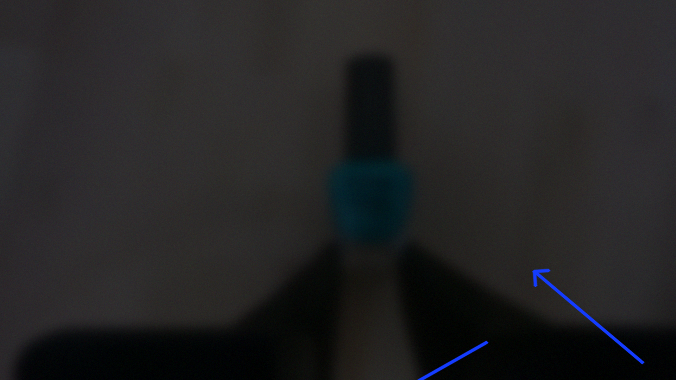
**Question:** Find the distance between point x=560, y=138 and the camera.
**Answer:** ~11.8 cm

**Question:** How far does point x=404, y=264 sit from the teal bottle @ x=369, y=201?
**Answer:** ~2.1 cm

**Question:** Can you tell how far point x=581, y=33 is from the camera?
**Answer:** ~12.0 cm

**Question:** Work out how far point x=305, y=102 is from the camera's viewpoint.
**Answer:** ~12.0 cm

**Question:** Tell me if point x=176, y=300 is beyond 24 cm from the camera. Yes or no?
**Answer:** no

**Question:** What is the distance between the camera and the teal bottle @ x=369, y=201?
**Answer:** ~10.3 cm

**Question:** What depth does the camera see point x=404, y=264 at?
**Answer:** ~9.4 cm

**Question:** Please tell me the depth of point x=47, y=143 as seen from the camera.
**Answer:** ~12.0 cm

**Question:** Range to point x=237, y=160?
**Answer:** ~11.8 cm

